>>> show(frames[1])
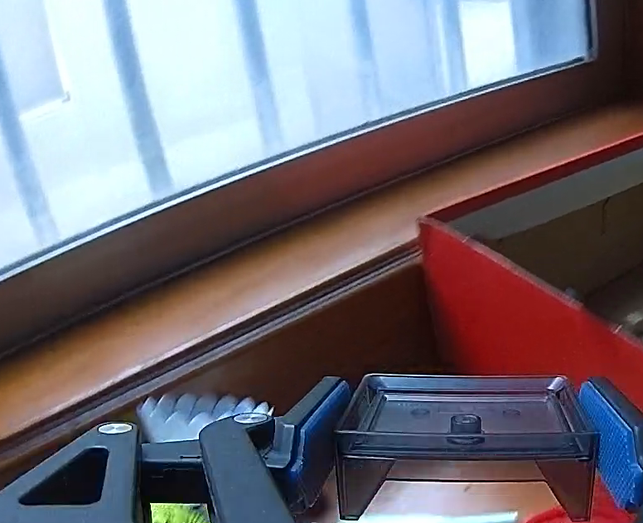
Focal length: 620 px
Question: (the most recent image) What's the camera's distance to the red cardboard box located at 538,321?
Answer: 286 millimeters

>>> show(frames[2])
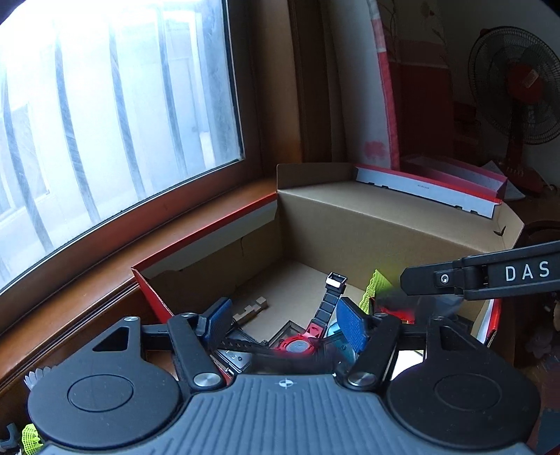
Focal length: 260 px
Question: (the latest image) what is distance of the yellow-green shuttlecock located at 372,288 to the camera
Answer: 295 millimeters

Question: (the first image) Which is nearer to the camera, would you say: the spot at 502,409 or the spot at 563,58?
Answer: The spot at 502,409

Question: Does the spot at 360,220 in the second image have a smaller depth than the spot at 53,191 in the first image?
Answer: Yes

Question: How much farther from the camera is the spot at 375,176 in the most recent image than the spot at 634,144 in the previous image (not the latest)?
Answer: 107 millimeters

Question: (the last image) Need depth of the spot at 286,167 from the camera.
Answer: 406 millimeters

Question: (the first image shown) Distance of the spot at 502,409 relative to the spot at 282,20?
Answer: 496 millimeters

